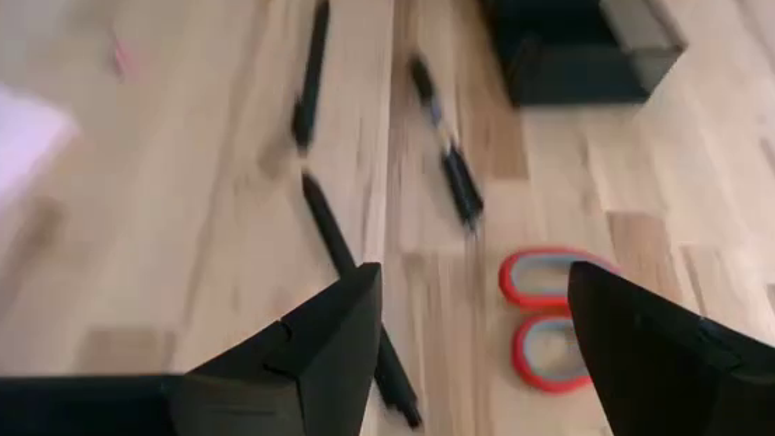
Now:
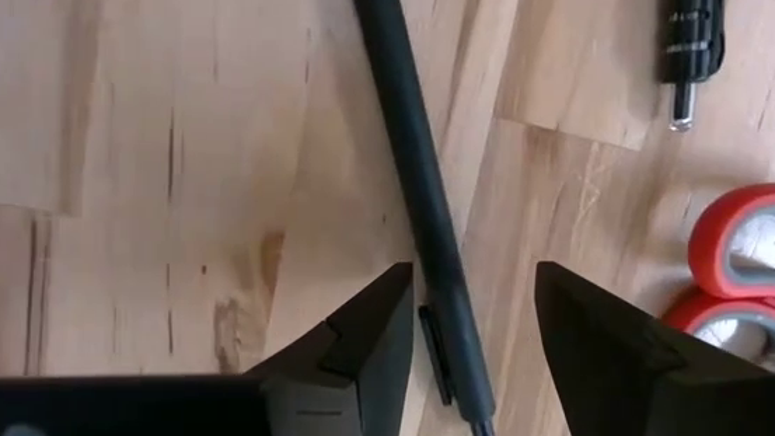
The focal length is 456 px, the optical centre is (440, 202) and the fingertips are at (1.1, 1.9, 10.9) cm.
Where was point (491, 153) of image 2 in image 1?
[387, 271]
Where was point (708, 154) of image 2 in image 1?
[502, 248]
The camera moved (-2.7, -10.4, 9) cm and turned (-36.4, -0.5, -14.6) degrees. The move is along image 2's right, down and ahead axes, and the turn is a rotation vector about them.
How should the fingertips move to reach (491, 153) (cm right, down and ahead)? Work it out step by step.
Match in image 1: (387, 271)
Lens distortion: small
Corrected for the turn = (387, 271) rotated by (36.4, 0.5, 14.6) degrees = (408, -53)
Parallax in y = -53 - 153 = -206 px
Pixels from centre = -53 - 202 = -255 px
Depth = (focal length * move down - pixels from centre * move ahead) / parallax = (456 * (-10.4) - (-255) * 9) / (-206) = (-4742.4 - (-2295)) / (-206) = -2447.4 / (-206) = 11.9 cm
Right of the camera = (x - centre x) * depth / focal length = (491 - 440) * 11.9 / 456 = 1.3 cm
Down from the camera = (y - centre y) * depth / focal length = (153 - 202) * 11.9 / 456 = -1.3 cm
From the fingertips = (right, down, depth) - fingertips = (1.3, -1.3, 11.9) - (1.1, 1.9, 10.9) = (0.2, -3.2, 1.0) cm
Is that point where the fingertips would close? no
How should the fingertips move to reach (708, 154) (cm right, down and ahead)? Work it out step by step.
Match in image 1: (502, 248)
Lens distortion: small
Corrected for the turn = (502, 248) rotated by (36.4, 0.5, 14.6) degrees = (541, -46)
Parallax in y = -46 - 154 = -200 px
Pixels from centre = -46 - 202 = -248 px
Depth = (focal length * move down - pixels from centre * move ahead) / parallax = (456 * (-10.4) - (-248) * 9) / (-200) = (-4742.4 - (-2232)) / (-200) = -2510.4 / (-200) = 12.6 cm
Right of the camera = (x - centre x) * depth / focal length = (708 - 440) * 12.6 / 456 = 7.4 cm
Down from the camera = (y - centre y) * depth / focal length = (154 - 202) * 12.6 / 456 = -1.3 cm
From the fingertips = (right, down, depth) - fingertips = (7.4, -1.3, 12.6) - (1.1, 1.9, 10.9) = (6.3, -3.2, 1.7) cm
Is that point where the fingertips would close? no
